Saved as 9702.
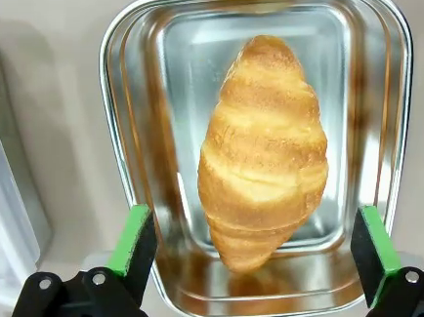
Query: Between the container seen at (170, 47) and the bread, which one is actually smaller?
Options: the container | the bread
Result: the bread
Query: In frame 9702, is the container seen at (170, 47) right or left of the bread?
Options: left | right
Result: left
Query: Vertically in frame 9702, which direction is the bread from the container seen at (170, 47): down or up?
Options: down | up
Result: down
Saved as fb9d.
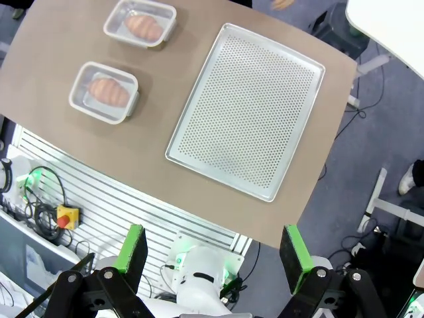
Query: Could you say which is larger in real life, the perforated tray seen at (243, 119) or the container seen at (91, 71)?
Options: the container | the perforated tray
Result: the perforated tray
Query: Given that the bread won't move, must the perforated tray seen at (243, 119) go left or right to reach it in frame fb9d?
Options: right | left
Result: left
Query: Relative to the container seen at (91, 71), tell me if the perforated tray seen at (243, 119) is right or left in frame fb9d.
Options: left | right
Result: right
